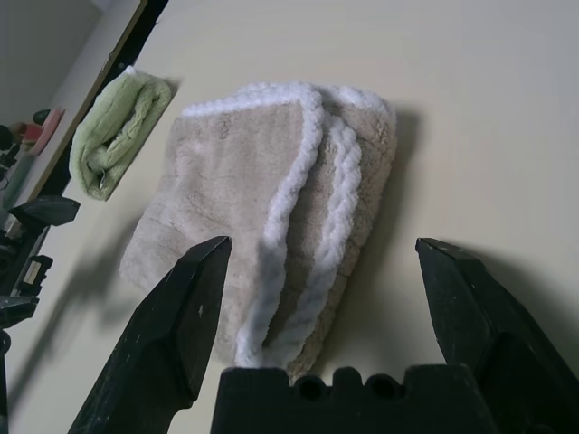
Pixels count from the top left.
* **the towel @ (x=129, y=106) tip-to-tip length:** 6.2 in
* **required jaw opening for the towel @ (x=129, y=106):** 2.9 in
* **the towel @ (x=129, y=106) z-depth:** 16.6 in
